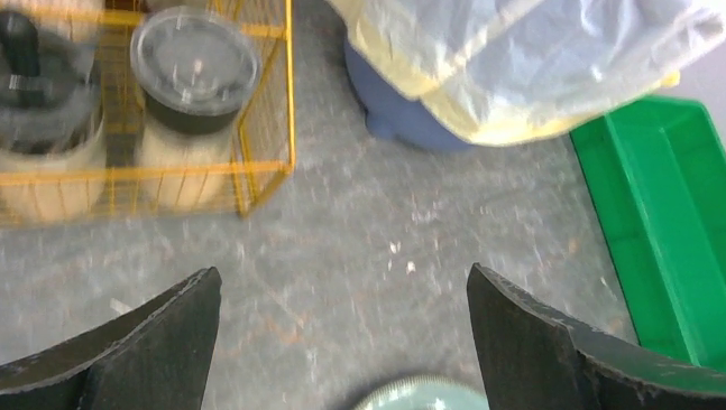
Q1. Give me the difference in range between the spot at [257, 168] and the spot at [86, 126], the first being farther.
A1. around 6.2 centimeters

Q2. Which is further off, the spot at [108, 101] or the spot at [323, 317]?
A2. the spot at [323, 317]

Q3. Say which is more distant from the camera: the spot at [499, 327] or the spot at [259, 342].
A3. the spot at [259, 342]

Q4. Find the depth of the spot at [385, 43].
A4. around 36.7 centimeters

Q5. What distance is there between the spot at [257, 168] and the spot at [259, 342]?
A5. around 15.2 centimeters

Q6. How far apart, point to point, are the spot at [86, 126] and the spot at [385, 43]?
A6. around 21.9 centimeters

